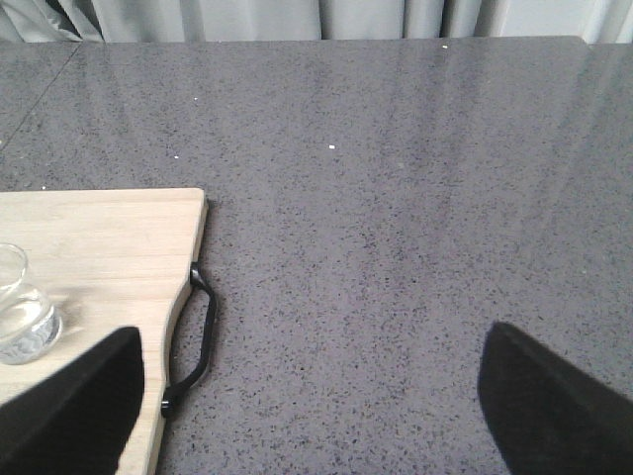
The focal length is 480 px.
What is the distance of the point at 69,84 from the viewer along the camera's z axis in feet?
1.875

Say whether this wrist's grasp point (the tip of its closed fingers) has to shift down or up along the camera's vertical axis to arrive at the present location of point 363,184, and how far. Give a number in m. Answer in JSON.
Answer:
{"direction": "up", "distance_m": 0.071}

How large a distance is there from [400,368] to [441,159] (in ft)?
0.754

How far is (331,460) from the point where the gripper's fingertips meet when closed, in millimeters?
183

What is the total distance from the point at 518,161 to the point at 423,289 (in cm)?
19.0

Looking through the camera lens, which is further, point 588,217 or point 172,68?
point 172,68

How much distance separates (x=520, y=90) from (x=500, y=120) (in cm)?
7.2

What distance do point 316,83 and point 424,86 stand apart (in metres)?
0.126

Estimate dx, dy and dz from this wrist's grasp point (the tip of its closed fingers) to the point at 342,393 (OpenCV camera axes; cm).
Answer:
(1.3, 7.0, 18.2)

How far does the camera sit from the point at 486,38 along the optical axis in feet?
2.148

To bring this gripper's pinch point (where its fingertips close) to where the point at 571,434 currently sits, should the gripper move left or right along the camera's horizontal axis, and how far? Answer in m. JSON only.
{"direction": "right", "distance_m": 0.037}

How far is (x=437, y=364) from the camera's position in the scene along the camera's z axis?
1.026 ft

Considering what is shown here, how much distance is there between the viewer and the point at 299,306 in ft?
1.134

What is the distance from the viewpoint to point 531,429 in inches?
3.26

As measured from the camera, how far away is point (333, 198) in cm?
42.8

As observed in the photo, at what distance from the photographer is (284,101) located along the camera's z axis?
54.4 cm

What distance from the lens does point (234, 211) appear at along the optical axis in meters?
0.417

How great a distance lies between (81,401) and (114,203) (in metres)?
0.347

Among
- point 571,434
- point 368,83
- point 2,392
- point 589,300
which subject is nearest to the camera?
point 571,434

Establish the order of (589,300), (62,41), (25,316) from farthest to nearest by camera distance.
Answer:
(62,41) > (589,300) > (25,316)

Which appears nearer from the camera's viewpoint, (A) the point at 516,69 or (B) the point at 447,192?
(B) the point at 447,192

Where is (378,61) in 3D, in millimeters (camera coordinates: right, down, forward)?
(73, -208, 611)

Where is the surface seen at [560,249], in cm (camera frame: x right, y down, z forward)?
(18.8, 1.8, 38.3)

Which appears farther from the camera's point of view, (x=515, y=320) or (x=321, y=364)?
(x=515, y=320)

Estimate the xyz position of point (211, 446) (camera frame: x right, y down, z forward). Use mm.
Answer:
(-62, 124, 277)

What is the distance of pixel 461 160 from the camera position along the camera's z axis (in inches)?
18.32
